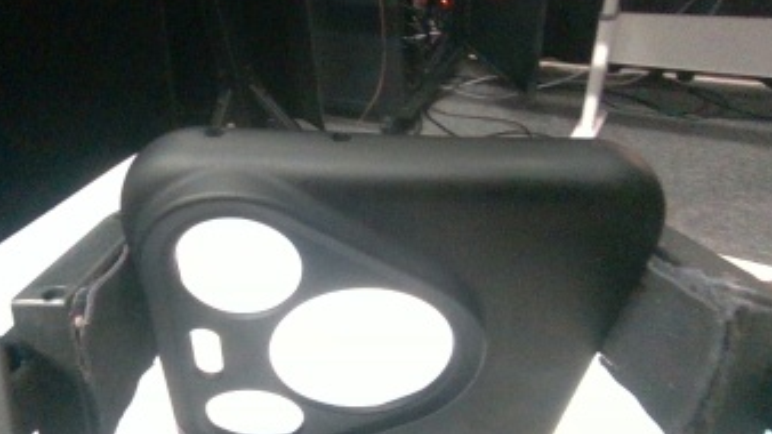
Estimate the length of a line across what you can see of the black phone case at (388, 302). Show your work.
Physical size ≈ 7.5 cm
Edges: (149, 302), (624, 302)
Apparent size = 624 − 149 = 475 px
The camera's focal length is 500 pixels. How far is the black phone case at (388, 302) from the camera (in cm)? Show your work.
Depth = focal length × physical size ÷ apparent size = 500 × 7.5 ÷ 475 = 7.9 cm
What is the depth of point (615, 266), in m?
0.07
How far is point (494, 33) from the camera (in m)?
1.75
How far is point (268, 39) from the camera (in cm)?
151.1
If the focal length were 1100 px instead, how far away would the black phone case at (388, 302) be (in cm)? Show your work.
Depth = focal length × physical size ÷ apparent size = 1100 × 7.5 ÷ 475 = 17.4 cm
